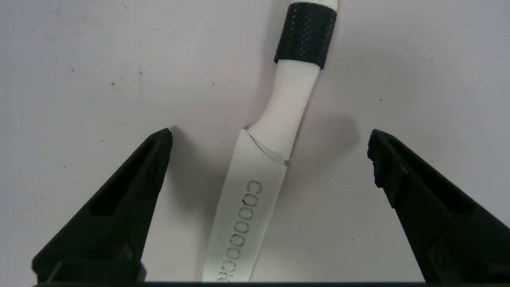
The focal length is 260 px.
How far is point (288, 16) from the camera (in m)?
0.11
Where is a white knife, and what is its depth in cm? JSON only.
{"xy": [257, 168], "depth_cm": 11.5}
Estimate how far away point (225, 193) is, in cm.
11.8
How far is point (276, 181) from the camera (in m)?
0.12
